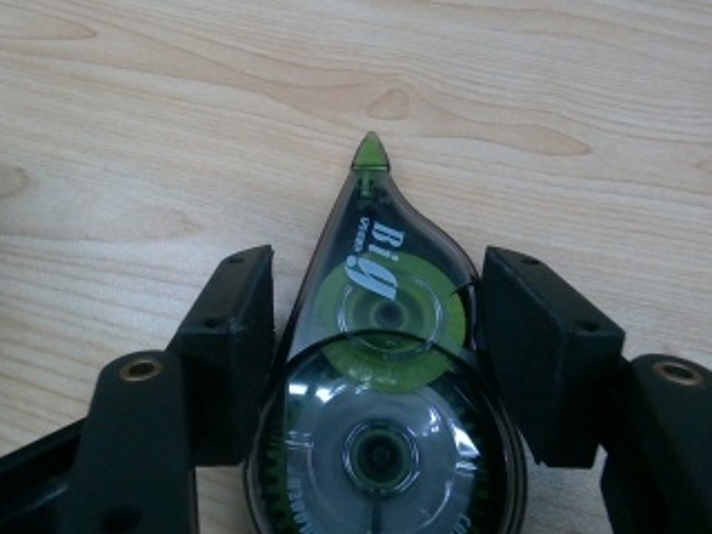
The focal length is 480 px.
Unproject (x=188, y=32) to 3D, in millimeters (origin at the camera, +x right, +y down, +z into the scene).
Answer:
(-58, -80, 162)

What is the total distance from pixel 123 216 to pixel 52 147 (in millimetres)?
36

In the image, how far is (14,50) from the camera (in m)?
0.154

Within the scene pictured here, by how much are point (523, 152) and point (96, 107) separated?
0.128 meters

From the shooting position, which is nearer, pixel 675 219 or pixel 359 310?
pixel 359 310

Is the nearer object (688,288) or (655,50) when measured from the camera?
(688,288)

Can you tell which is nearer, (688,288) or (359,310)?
(359,310)

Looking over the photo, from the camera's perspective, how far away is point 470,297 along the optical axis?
0.092 m

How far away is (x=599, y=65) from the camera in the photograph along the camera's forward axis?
6.31 inches

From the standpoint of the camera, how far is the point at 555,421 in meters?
0.073

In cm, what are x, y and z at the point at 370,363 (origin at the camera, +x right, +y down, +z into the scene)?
(0.2, 1.6, 8.2)

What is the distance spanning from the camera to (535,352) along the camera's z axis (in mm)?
77

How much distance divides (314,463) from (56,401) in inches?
2.45

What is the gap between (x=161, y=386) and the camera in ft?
0.203

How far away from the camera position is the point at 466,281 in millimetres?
93

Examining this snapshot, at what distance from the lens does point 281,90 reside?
0.489 feet

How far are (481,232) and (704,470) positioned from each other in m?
0.079
